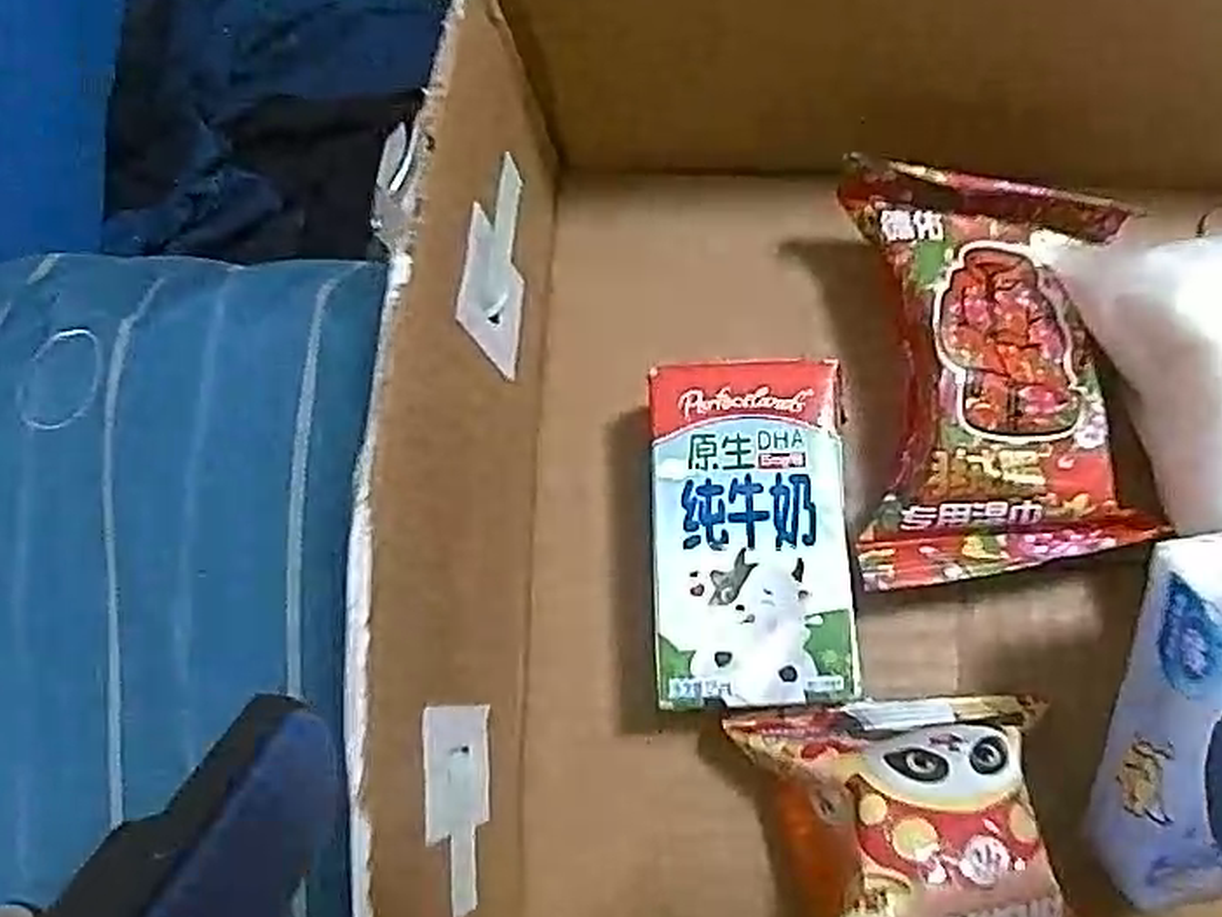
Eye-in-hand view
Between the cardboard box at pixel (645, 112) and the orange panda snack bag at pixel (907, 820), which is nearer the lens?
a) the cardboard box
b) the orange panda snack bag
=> b) the orange panda snack bag
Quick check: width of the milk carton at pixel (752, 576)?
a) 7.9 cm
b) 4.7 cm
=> b) 4.7 cm
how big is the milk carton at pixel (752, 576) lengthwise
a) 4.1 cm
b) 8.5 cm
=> b) 8.5 cm
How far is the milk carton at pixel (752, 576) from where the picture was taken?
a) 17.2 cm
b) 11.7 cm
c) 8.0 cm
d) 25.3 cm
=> d) 25.3 cm
